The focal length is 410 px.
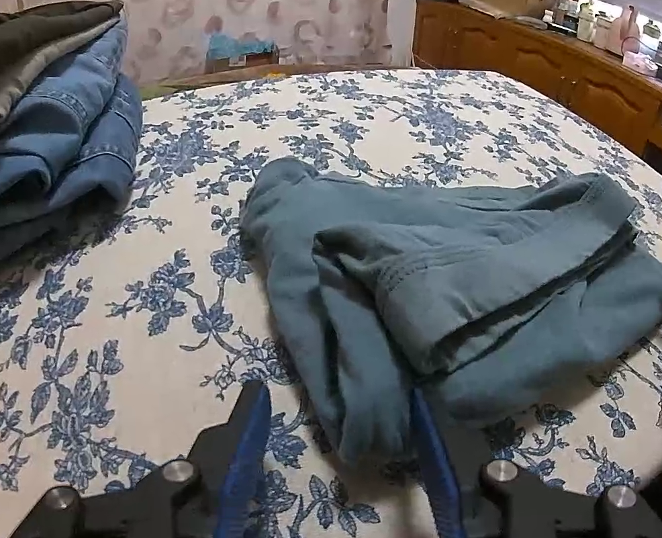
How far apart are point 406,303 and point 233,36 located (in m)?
2.114

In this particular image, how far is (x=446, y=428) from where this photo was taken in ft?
0.294

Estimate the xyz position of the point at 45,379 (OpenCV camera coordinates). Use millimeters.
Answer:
(-130, 48, 149)

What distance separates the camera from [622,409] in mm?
145

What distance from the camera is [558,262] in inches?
6.39

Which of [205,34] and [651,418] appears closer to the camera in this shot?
[651,418]

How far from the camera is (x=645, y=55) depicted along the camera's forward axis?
3.513 feet

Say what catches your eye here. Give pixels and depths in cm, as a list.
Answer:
- teal pants (454, 279): 13.6 cm

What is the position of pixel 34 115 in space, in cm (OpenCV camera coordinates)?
(-17.3, -9.1, 18.2)

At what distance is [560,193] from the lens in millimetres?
209

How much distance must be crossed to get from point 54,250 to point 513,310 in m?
0.250

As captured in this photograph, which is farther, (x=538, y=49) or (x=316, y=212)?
(x=538, y=49)

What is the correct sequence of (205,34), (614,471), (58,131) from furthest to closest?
(205,34)
(58,131)
(614,471)

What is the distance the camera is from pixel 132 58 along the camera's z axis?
1.678 meters

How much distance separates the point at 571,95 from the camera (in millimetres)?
1269

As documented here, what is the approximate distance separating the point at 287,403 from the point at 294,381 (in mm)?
10

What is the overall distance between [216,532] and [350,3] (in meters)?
2.291

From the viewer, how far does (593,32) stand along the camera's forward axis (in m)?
1.306
